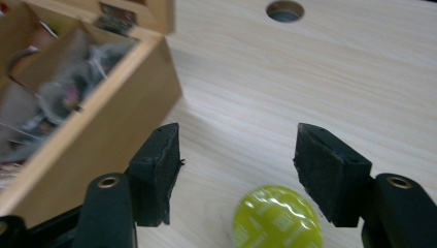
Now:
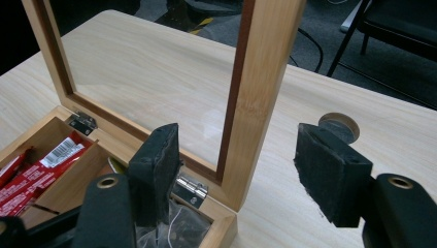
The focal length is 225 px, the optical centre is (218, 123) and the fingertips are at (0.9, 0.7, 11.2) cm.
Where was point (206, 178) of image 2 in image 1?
[131, 1]
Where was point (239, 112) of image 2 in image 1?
out of view
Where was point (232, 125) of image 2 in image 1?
out of view
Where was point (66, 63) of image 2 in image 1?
out of view
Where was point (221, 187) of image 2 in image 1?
[146, 6]
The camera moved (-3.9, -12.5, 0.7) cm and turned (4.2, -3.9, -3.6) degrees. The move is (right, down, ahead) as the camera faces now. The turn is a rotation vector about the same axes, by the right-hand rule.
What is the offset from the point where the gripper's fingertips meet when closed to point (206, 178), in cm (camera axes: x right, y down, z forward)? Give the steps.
In image 1: (131, 1)
Lens distortion: small
Without the rotation = (131, 1) rotated by (-4.2, 3.9, 3.6) degrees = (158, 20)
Disparity in y = 20 - 178 = -158 px
Pixels from centre = 20 - 123 = -103 px
Depth = (focal length * move down - pixels from centre * move ahead) / disparity = (225 * (-12.5) - (-103) * 0.7) / (-158) = (-2812.5 - (-72.1)) / (-158) = -2740.4 / (-158) = 17.3 cm
Right of the camera = (x - centre x) * depth / focal length = (206 - 218) * 17.3 / 225 = -0.9 cm
Down from the camera = (y - centre y) * depth / focal length = (178 - 123) * 17.3 / 225 = 4.2 cm
From the fingertips = (right, down, depth) - fingertips = (-0.9, 4.2, 17.3) - (0.9, 0.7, 11.2) = (-1.8, 3.5, 6.1) cm
Would closing now pinch that exact spot? no
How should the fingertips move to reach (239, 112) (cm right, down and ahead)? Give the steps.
In image 1: out of view, so can't triangulate
Depth by eye: about 12.5 cm
Right of the camera = (x - centre x) * depth / focal length = (239 - 218) * 12.5 / 225 = 1.2 cm
Down from the camera = (y - centre y) * depth / focal length = (112 - 123) * 12.5 / 225 = -0.6 cm
From the fingertips = (right, down, depth) - fingertips = (1.2, -0.6, 12.5) - (0.9, 0.7, 11.2) = (0.3, -1.3, 1.3) cm
Would closing now pinch that exact spot? no
